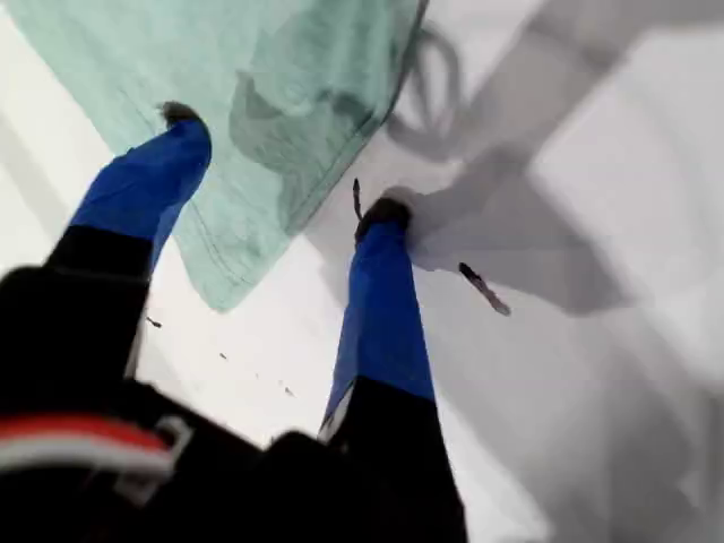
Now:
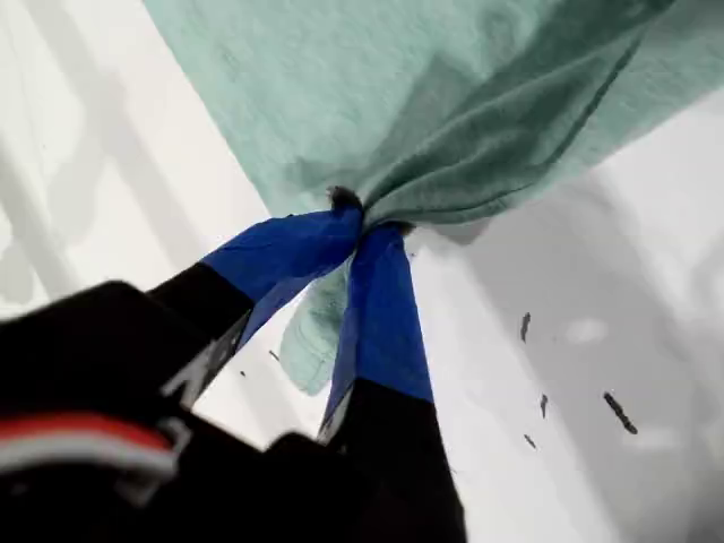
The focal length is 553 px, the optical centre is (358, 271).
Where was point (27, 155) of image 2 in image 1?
out of view
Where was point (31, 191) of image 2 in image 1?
out of view
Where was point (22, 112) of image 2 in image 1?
out of view
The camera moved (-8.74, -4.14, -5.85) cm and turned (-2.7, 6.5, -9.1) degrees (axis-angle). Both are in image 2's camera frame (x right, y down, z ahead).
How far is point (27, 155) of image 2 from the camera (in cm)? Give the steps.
Match in image 1: out of view, so can't triangulate
Depth by eye ≈ 38.7 cm
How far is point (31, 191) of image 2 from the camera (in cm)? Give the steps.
Match in image 1: out of view, so can't triangulate
Depth by eye ≈ 39.9 cm
